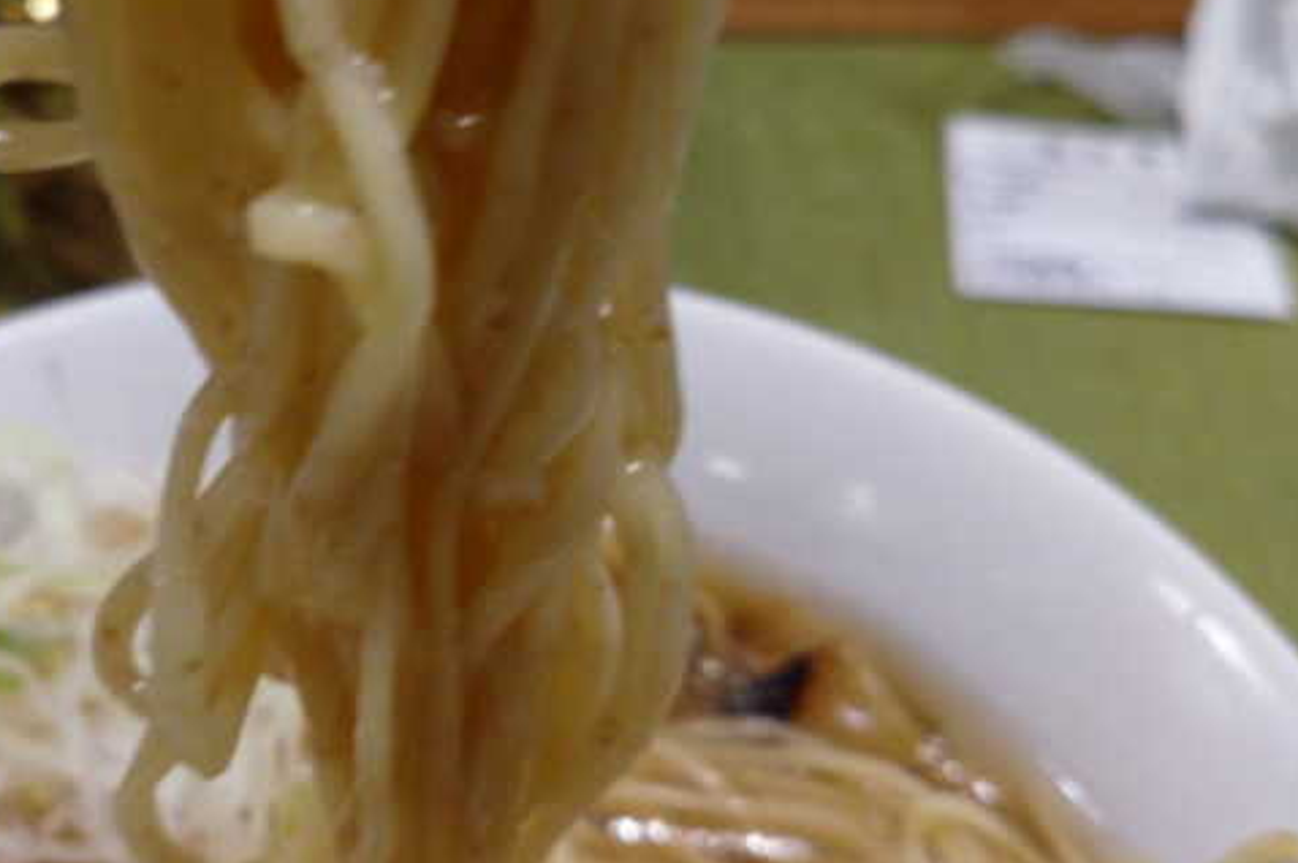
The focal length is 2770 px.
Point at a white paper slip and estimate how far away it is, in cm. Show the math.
Position in the image: (1098, 223)
Edge pixels: (946, 175), (1293, 289)
Apparent size = √((1293 − 946)² + (289 − 175)²) = 365 px
Actual size ≈ 6.0 cm
Distance from the camera = focal length × actual size ÷ apparent size = 2770 × 6.0 ÷ 365 = 45.5 cm
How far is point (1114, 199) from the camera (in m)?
0.462
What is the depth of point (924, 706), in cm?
36.3
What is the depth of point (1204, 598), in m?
0.339
